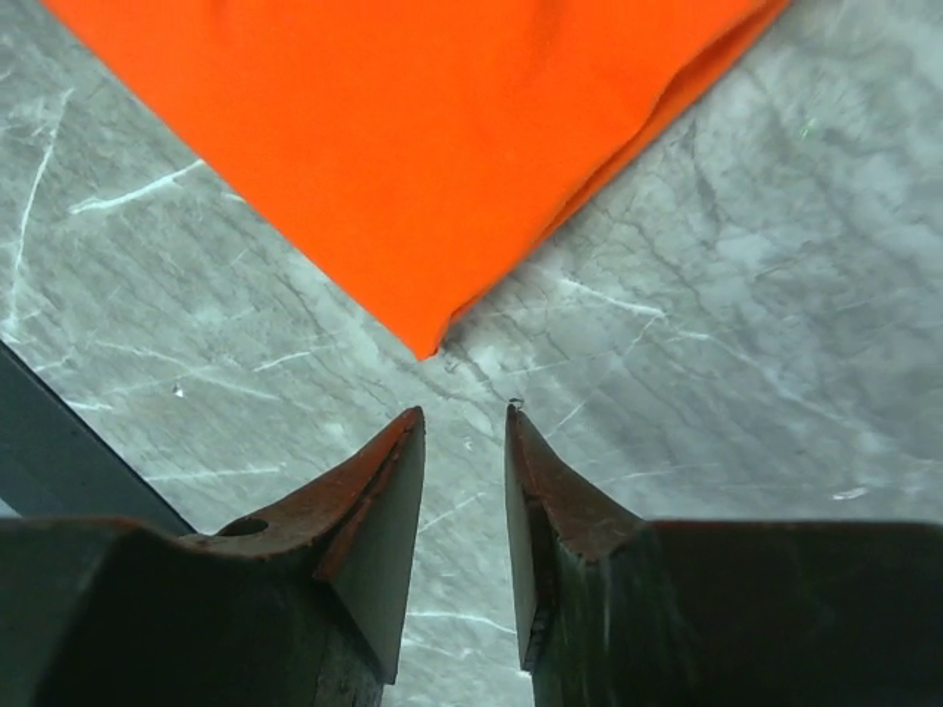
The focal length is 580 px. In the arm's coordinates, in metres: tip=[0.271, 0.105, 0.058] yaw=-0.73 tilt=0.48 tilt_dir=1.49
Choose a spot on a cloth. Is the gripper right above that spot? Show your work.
Cloth: at (414, 139)
Where the gripper would land: (513, 338)
Gap right in the image ~ -0.026 m
Gap up in the image ~ 0.063 m
Image right, in the arm's axes = (cos(yaw), sin(yaw)) = (cos(-0.73), sin(-0.73)) = (0.745, -0.667)
Image up, in the arm's axes = (-sin(yaw), cos(yaw)) = (0.667, 0.745)
Move = gap right * image right + gap up * image up = -0.026 * (0.745, -0.667) + 0.063 * (0.667, 0.745) = (0.023, 0.064) m
Goal = tip + move = (0.271, 0.105) + (0.023, 0.064) = (0.294, 0.169) m
Distance to move = sqrt(0.023**2 + 0.064**2) = 0.068 m
Lined up (within 0.02 m)? 0.068 >= 0.02, so no
